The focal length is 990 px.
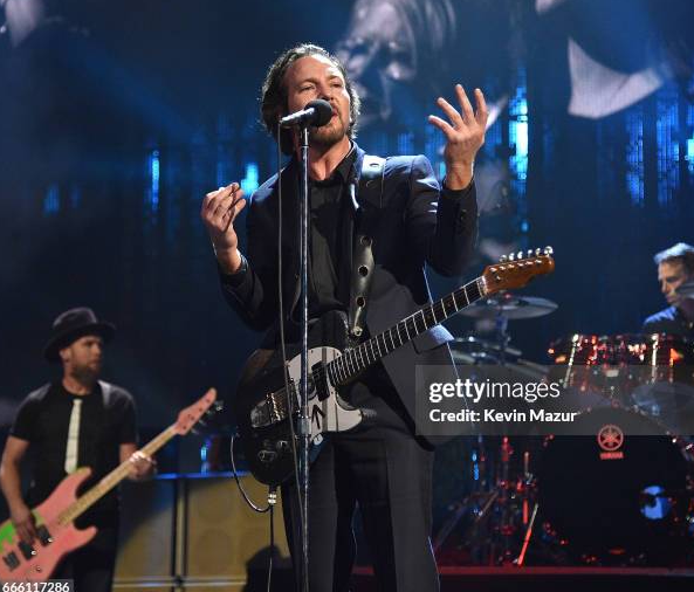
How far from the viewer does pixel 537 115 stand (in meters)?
7.33

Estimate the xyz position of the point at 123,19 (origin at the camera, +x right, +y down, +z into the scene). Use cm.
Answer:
(-174, -216, 776)

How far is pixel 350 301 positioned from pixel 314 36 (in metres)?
5.21

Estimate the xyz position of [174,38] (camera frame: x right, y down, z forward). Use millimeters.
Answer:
(-1346, -2019, 7784)

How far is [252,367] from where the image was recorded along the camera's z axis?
294 cm

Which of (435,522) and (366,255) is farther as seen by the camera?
(435,522)

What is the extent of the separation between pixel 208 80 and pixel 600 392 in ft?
12.9

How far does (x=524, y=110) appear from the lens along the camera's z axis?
289 inches

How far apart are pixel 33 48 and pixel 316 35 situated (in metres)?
2.21

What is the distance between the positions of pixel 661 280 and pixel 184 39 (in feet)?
13.3

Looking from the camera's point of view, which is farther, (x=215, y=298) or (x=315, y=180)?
(x=215, y=298)

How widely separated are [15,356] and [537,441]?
4.10 m

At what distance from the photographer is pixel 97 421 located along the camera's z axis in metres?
6.07

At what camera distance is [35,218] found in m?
7.78

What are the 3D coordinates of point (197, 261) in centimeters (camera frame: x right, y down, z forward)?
(-116, -27, 772)

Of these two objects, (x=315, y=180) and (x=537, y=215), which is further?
(x=537, y=215)

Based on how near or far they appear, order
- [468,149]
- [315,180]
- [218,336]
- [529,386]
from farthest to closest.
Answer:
[218,336] > [529,386] > [315,180] > [468,149]

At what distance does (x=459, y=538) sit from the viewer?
640 cm

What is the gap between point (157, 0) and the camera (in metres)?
7.79

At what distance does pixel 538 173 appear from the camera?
24.1 ft

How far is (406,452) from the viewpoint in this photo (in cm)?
262

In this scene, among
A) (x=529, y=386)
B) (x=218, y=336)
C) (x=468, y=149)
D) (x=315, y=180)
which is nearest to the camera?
(x=468, y=149)

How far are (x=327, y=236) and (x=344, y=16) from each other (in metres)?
5.02
